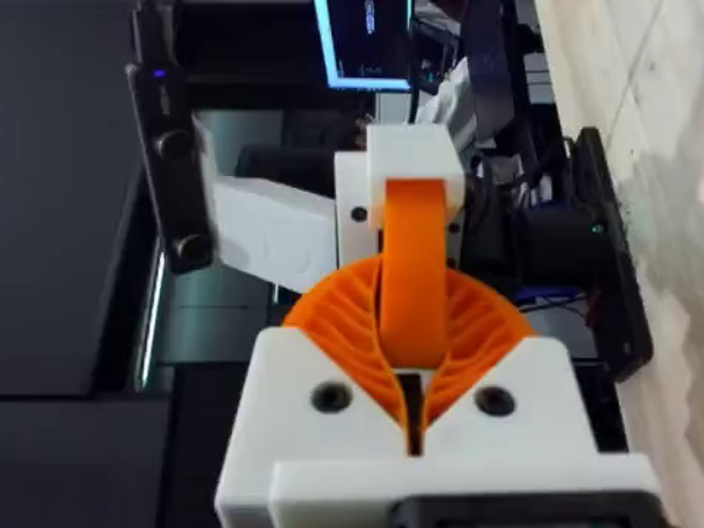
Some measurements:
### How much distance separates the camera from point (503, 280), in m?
The depth is 0.364 m.

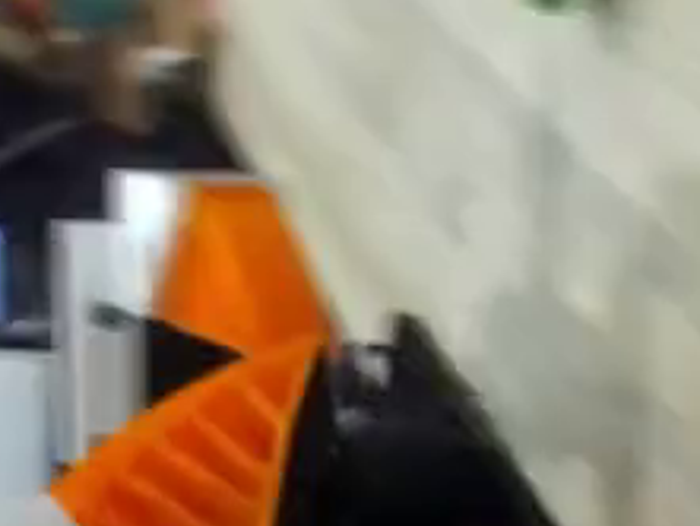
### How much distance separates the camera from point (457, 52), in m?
The depth is 0.546 m.

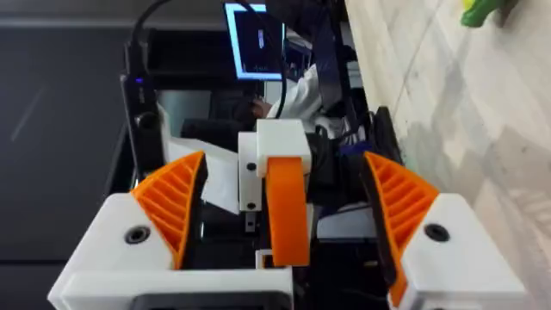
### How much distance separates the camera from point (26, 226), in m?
The depth is 2.180 m.

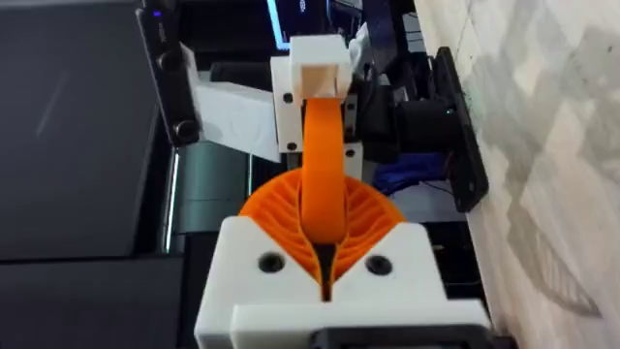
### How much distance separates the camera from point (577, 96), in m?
The depth is 0.212 m.

